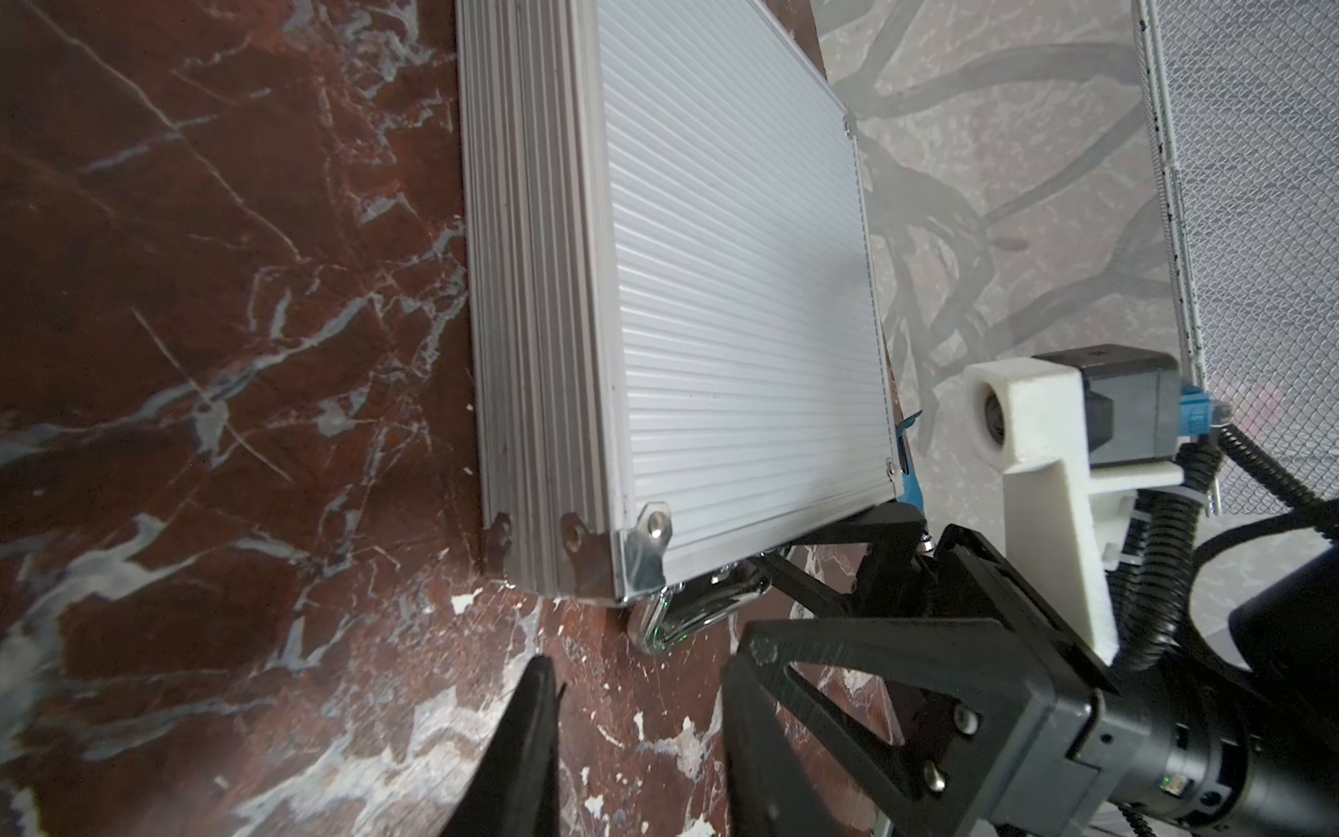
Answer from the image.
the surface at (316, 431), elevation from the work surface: 0 centimetres
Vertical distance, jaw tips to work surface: 7 centimetres
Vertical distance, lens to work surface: 14 centimetres
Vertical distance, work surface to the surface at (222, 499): 0 centimetres
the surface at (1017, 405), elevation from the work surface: 13 centimetres
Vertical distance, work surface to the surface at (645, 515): 6 centimetres
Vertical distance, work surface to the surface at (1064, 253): 14 centimetres
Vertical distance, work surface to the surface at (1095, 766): 13 centimetres
